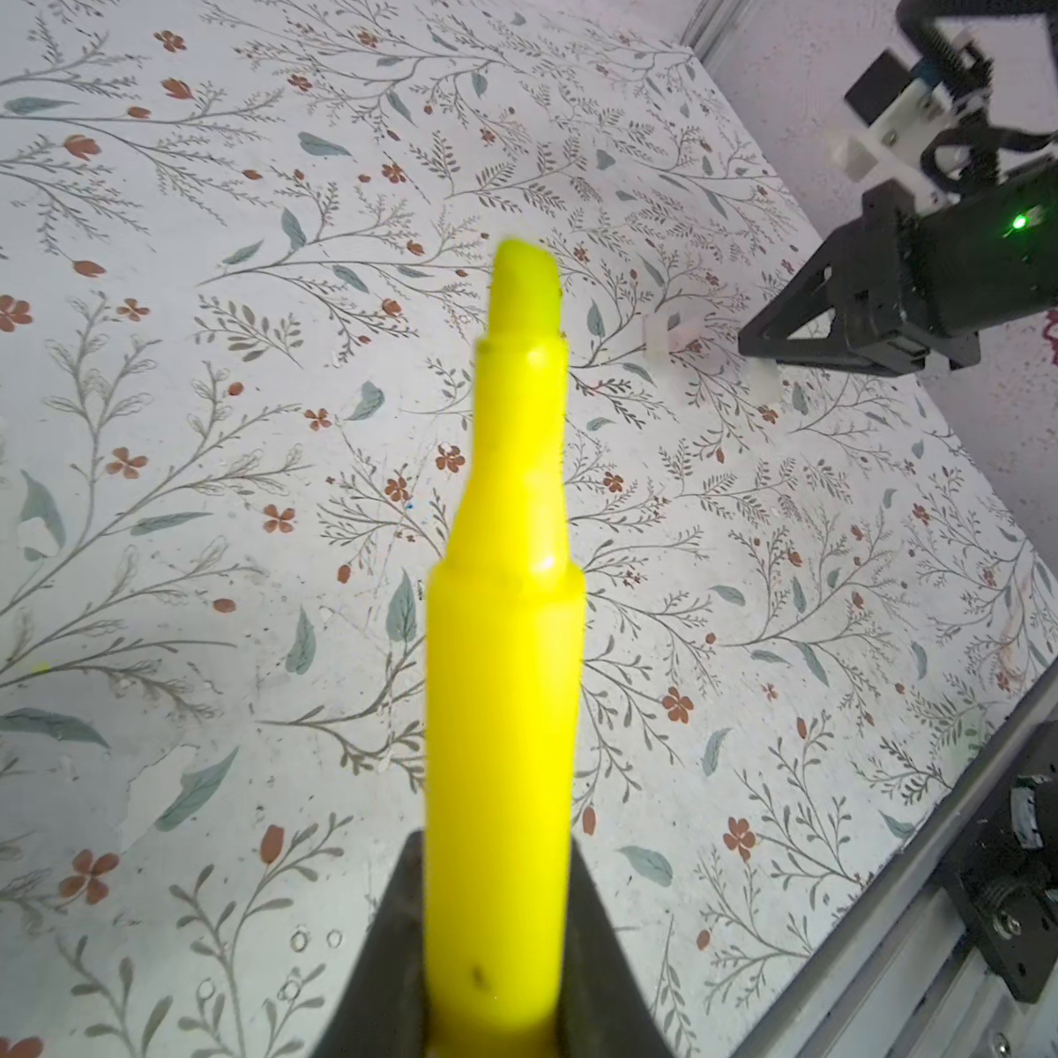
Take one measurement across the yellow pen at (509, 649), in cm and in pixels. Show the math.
Physical span ≈ 1.5 cm
Opposite edges: (427, 648), (585, 650)
Span in the image = sqrt((585 - 427)^2 + (650 - 648)^2) = 158 px
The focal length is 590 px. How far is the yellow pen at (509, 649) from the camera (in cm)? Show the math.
Distance = focal length * physical span / span in the image = 590 * 1.5 / 158 = 5.6 cm
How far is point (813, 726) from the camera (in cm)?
34.2
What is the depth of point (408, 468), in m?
0.299
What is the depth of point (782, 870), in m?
0.293
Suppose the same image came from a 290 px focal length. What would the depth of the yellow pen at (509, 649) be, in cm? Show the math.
Distance = focal length * physical span / span in the image = 290 * 1.5 / 158 = 2.8 cm
